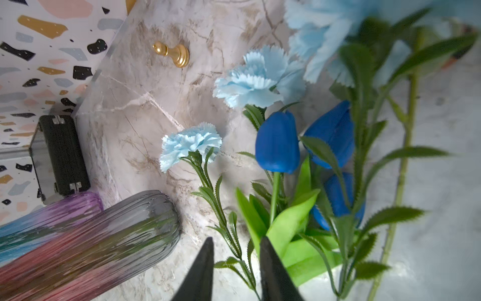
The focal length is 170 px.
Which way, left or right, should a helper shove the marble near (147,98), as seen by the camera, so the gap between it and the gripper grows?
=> left
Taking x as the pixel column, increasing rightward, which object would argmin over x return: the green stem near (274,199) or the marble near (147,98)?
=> the marble
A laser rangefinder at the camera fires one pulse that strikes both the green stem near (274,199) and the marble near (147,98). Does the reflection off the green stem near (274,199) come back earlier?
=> yes
